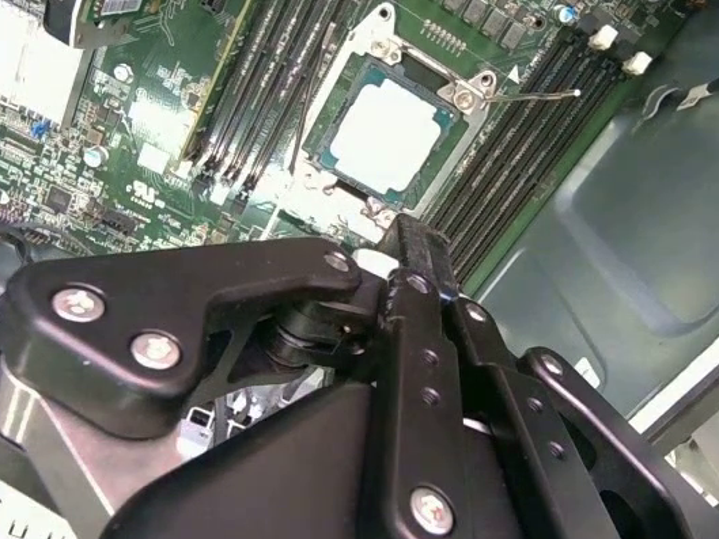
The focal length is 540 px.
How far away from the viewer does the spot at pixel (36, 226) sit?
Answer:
~11.6 in
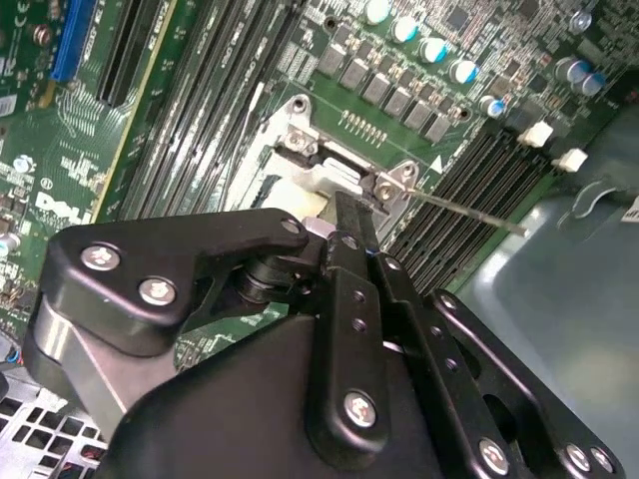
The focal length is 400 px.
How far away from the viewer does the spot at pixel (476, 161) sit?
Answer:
~7.0 in
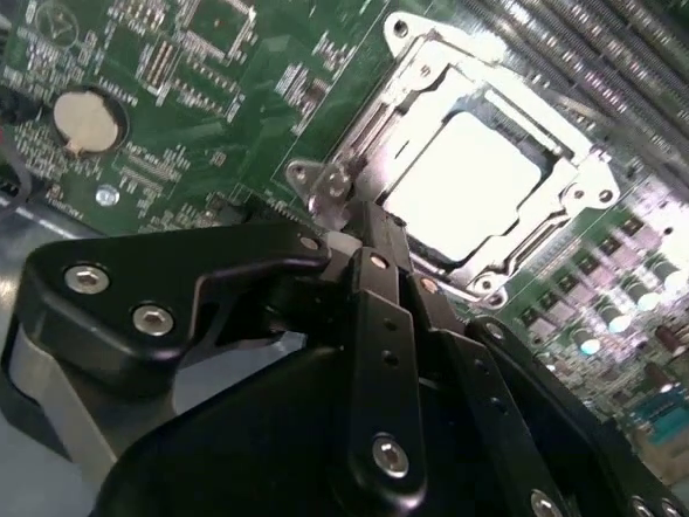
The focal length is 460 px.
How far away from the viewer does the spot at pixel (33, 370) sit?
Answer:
~2.8 in
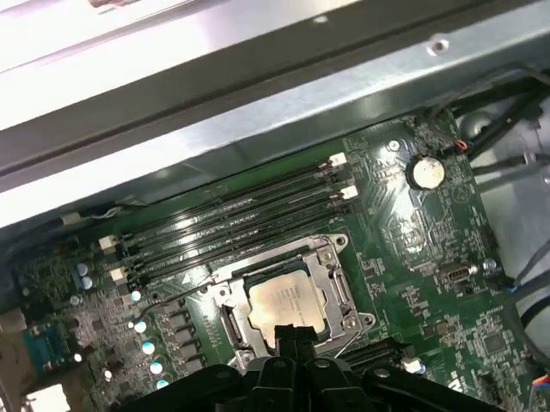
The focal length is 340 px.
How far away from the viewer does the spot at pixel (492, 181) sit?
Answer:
~9.4 in
